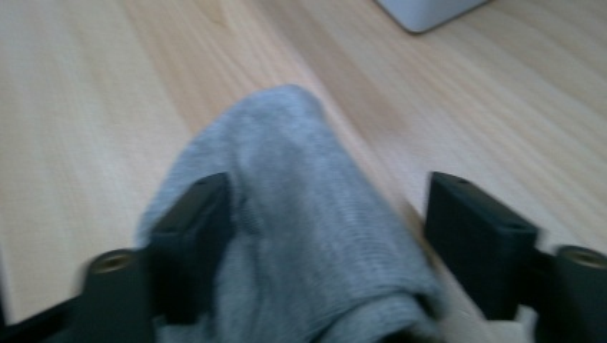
What is the distance between the camera and point <341, 287>, in mm? Answer in JSON. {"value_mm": 72}
How far from the sock at <301, 236> is point <93, 133>, in mm? Answer in JSON. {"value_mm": 106}
Of point <96, 193> and the sock at <301, 236>, which is a longer way from the camera? Answer in JSON. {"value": "point <96, 193>"}
Is point <391, 262> nearer to the camera than point <93, 133>, or the other way round? Answer in JSON. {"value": "point <391, 262>"}
Range to point <570, 166>, in mm? Answer in JSON. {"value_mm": 111}
